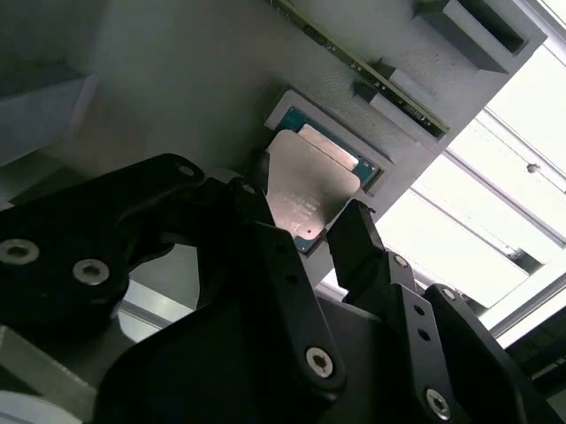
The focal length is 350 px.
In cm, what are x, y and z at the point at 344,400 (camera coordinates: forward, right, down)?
(6.3, 1.1, 3.5)

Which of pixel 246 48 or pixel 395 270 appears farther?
pixel 246 48

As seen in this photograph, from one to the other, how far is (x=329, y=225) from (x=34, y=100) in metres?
0.123

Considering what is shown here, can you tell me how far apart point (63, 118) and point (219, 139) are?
0.063m

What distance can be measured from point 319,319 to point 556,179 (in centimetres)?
16.9

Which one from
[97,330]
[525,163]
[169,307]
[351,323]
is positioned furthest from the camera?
[169,307]

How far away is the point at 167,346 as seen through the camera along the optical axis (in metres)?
0.061

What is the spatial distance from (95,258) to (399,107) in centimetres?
11.1

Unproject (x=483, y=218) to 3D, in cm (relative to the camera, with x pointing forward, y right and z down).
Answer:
(18.3, 10.6, 0.4)

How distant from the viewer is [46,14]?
0.438 ft

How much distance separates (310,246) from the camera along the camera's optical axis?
0.557 feet

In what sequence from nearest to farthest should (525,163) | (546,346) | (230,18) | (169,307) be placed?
(230,18), (525,163), (169,307), (546,346)

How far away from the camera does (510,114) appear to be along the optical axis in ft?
0.519

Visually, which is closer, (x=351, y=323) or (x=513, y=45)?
(x=351, y=323)

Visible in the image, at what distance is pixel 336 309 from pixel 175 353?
41 millimetres

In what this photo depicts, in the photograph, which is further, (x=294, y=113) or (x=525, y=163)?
(x=525, y=163)

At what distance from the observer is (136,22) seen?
0.443 feet

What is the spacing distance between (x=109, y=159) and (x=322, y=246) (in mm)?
108

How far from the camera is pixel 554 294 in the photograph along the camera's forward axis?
206 mm

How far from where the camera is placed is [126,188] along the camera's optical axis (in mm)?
89

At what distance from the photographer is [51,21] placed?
5.30 inches

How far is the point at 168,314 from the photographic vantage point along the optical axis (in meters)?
0.213

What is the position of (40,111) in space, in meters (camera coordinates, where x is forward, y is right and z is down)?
(0.122, -0.085, -0.035)
